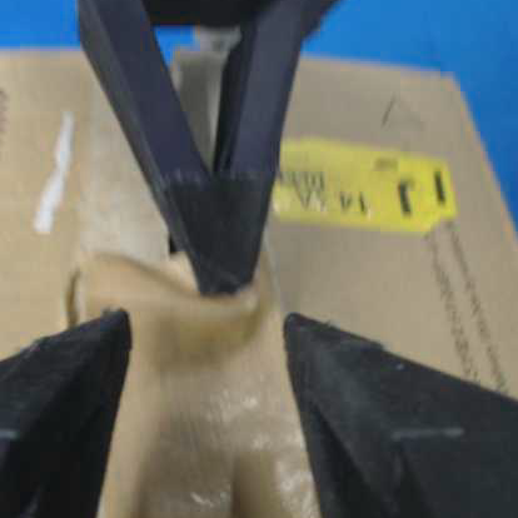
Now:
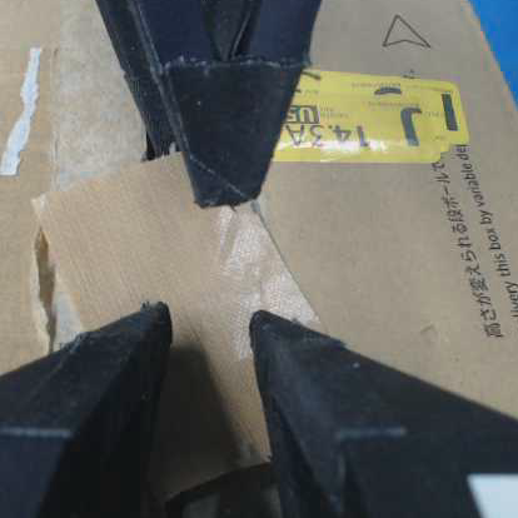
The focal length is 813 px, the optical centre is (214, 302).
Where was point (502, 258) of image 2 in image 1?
[483, 323]
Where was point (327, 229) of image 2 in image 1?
[327, 291]
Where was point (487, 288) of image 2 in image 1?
[470, 348]
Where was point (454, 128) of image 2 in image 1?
[443, 202]
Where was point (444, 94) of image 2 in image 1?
[435, 171]
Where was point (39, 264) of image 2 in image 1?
[67, 310]
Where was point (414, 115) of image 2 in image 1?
[409, 188]
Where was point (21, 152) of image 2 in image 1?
[54, 208]
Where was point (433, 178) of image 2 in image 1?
[424, 247]
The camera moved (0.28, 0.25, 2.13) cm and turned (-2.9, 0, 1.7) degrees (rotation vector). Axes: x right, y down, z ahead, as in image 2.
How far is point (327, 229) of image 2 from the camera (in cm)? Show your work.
Same point in image 1: (327, 291)
Lens distortion: small
Corrected for the turn = (327, 291) rotated by (2.9, 0, -1.7) degrees = (326, 246)
Parallax in y = 246 - 229 = 17 px
Pixels from centre = 246 - 302 = -56 px
Depth = (focal length · move down - pixels from centre · move ahead) / parallax = (813 · 0.25 - (-56) · 2.13) / 17 = (203.25 - (-119.28)) / 17 = 322.53 / 17 = 19.0 cm
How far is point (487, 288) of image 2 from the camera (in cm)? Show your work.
Same point in image 1: (470, 348)
Lens distortion: small
Corrected for the turn = (470, 348) rotated by (2.9, 0, -1.7) degrees = (470, 299)
Parallax in x = 470 - 487 = -17 px
Pixels from centre = 470 - 214 = 256 px
Depth = (focal length · move right - pixels from centre · move ahead) / parallax = (813 · 0.28 - 256 · 2.13) / (-17) = (227.64 - 545.28) / (-17) = -317.64 / (-17) = 18.7 cm
